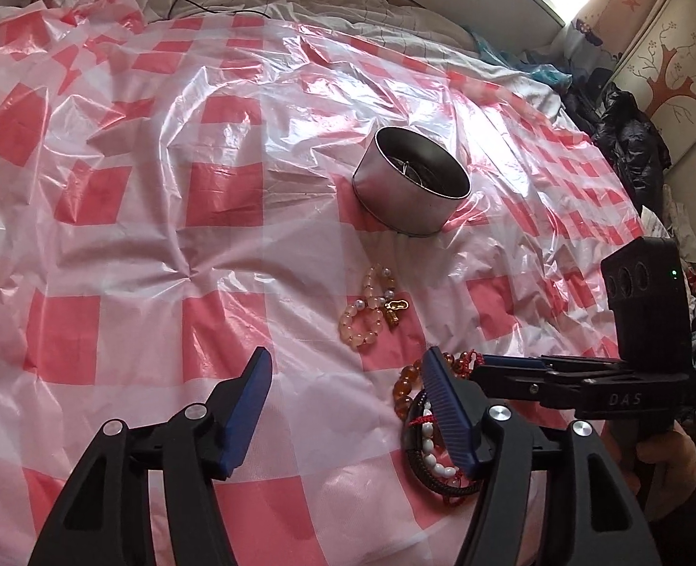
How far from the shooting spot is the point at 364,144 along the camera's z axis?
0.294m

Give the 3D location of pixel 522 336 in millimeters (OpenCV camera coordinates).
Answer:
(160, 50, 241)

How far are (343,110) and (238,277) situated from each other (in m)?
0.254

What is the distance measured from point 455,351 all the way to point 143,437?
208 mm

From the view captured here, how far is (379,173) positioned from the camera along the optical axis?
0.749 feet

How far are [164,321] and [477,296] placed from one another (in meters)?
0.237

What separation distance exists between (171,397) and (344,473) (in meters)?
0.100

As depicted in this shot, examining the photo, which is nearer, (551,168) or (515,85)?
(551,168)

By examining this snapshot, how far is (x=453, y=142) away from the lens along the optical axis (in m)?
0.368

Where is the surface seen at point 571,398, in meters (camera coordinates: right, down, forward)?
(0.113, 0.059, 0.113)

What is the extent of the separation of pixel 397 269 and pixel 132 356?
195 mm

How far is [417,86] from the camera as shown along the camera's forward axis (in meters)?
0.441

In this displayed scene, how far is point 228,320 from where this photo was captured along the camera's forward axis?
0.166 meters

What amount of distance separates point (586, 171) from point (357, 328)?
83.5cm

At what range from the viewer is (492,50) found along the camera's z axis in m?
0.748

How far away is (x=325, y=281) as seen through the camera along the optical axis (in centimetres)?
20.5

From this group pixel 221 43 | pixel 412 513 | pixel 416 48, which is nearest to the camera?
pixel 412 513

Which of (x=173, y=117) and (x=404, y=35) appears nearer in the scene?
(x=173, y=117)

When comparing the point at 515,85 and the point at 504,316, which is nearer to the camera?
the point at 504,316

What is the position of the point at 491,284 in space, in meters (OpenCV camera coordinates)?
(0.132, 0.002, 0.255)

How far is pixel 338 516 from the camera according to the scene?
0.120m

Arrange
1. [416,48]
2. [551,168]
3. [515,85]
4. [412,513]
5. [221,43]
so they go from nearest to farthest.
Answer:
[412,513]
[221,43]
[551,168]
[416,48]
[515,85]

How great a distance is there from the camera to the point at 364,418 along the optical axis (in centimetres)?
16.6
